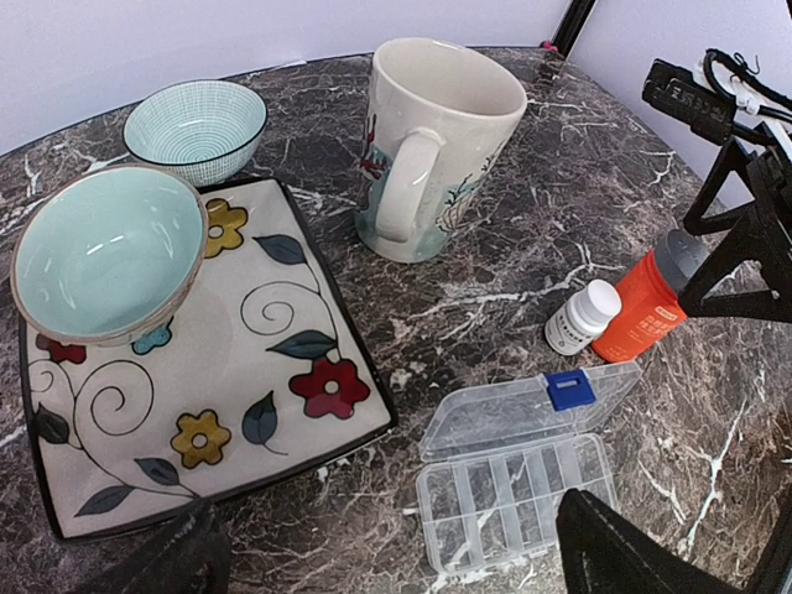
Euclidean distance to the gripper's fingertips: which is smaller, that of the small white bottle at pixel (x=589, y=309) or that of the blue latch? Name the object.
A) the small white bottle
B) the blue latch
B
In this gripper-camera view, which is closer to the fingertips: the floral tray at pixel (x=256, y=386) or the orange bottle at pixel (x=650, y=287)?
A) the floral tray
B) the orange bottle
A
